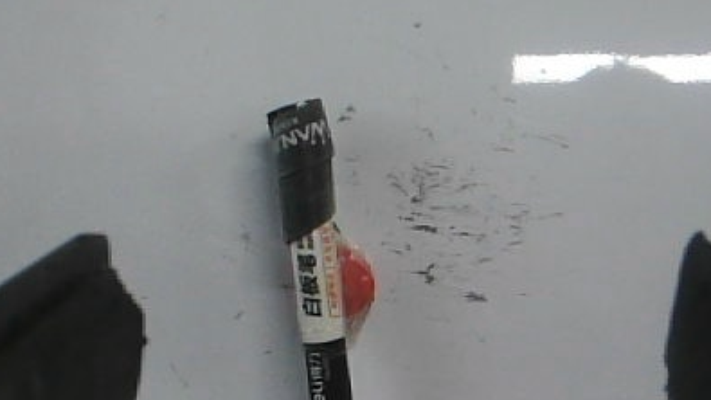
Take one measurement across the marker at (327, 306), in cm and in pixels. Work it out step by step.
Physical size ≈ 1.6 cm
Opposite edges: (298, 311), (344, 304)
Size in the image = √((344 − 298)² + (311 − 304)²) = 47 px
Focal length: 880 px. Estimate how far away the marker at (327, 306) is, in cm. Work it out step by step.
Distance from the camera = focal length × physical size ÷ size in the image = 880 × 1.6 ÷ 47 = 30.0 cm
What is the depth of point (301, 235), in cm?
29.7
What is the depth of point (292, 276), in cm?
32.5
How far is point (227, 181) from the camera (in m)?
0.326
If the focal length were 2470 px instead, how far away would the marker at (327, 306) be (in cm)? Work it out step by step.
Distance from the camera = focal length × physical size ÷ size in the image = 2470 × 1.6 ÷ 47 = 84.1 cm
